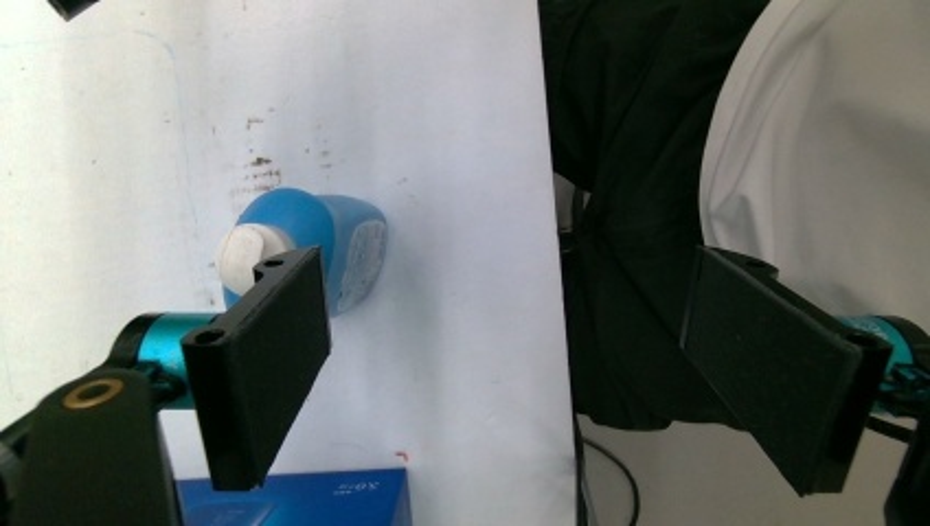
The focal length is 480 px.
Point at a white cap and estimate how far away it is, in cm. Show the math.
Pixel: (253, 242)
Edge pixels: (220, 277), (273, 229)
Span in pixels = √((273 − 220)² + (277 − 229)²) = 72 px
Real span ≈ 3.0 cm
Depth = focal length × real span / span in pixels = 480 × 3.0 / 72 = 20.0 cm
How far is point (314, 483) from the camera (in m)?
0.39
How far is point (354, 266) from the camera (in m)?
0.29
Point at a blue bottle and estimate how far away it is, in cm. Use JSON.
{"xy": [292, 220], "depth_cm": 22.5}
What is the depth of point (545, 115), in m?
0.39
